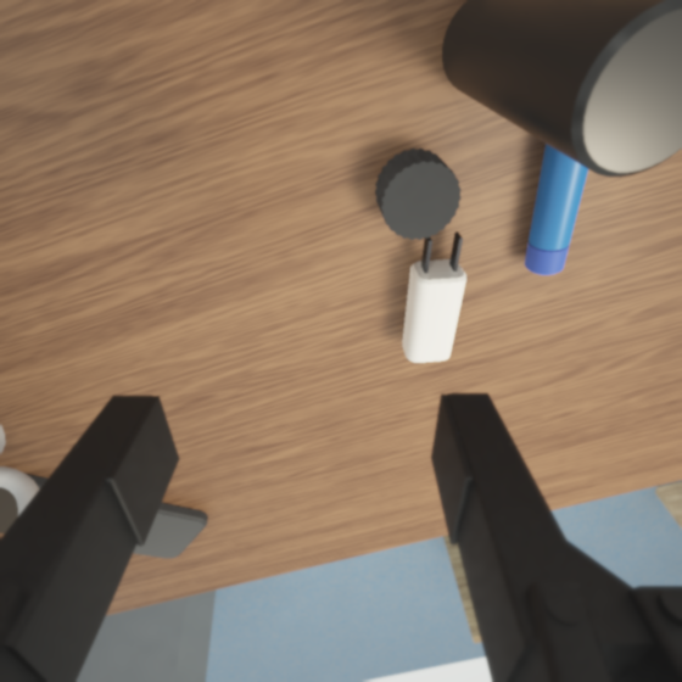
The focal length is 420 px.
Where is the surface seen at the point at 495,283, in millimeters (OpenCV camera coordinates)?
(74, -28, 201)

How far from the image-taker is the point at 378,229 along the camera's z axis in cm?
17.6

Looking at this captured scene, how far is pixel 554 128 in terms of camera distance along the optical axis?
0.270ft

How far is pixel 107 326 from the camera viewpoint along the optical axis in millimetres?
194

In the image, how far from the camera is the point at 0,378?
8.17 inches

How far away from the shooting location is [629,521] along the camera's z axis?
2049 mm

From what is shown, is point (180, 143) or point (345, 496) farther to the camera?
point (345, 496)

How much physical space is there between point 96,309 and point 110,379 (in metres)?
0.04

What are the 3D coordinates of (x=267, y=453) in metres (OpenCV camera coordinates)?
(-0.048, 0.073, 0.270)

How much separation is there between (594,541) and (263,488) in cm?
249.8

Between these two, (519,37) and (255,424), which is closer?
(519,37)

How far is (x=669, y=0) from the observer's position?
6.5cm

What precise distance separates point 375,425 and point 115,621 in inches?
84.22

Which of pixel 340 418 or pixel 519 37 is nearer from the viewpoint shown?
pixel 519 37

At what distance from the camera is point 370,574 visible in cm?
214.5

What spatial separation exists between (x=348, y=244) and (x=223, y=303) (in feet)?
0.21

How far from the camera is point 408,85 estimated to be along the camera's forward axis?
143 millimetres
